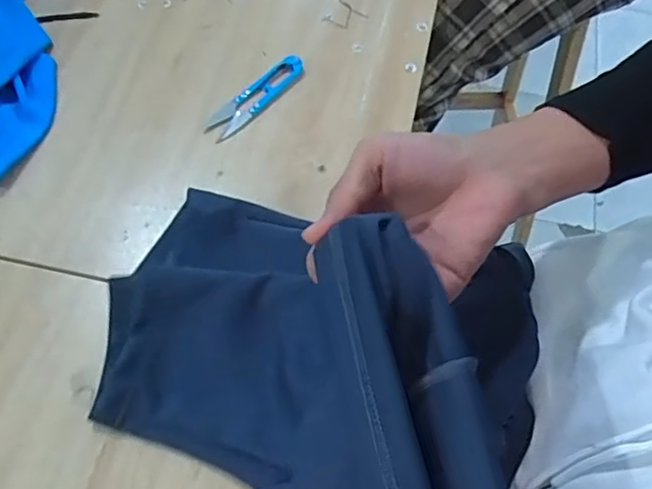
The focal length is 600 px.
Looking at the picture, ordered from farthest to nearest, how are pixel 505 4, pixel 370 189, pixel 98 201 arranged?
pixel 505 4
pixel 98 201
pixel 370 189

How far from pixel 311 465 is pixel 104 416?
0.17 metres

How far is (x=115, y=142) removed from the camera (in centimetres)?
55.5

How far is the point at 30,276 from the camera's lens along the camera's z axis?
0.49m

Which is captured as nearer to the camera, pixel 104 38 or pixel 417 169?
pixel 417 169

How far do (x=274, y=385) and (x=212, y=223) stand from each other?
15.4 cm

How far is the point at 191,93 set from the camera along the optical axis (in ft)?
1.92

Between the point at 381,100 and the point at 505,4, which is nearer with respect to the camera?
the point at 381,100

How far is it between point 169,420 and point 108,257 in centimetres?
15.2

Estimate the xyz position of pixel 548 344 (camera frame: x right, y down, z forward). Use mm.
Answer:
(169, 76, 454)

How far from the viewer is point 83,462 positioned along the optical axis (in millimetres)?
414

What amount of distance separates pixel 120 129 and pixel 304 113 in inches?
6.88

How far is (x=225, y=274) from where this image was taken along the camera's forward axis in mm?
465

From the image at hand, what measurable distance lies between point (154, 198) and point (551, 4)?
50.1 centimetres

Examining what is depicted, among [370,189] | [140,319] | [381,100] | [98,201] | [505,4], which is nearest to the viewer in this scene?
[370,189]

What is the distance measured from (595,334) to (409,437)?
0.23m

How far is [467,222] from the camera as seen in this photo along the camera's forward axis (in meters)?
0.36

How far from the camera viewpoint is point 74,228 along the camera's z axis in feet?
1.66

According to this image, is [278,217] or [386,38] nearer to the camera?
[278,217]

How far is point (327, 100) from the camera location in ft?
1.89

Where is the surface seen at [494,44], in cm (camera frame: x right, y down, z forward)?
(19.8, -23.6, 69.9)

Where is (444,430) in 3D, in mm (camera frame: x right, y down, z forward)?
(57, 90, 288)

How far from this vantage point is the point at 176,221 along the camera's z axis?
50.7 cm
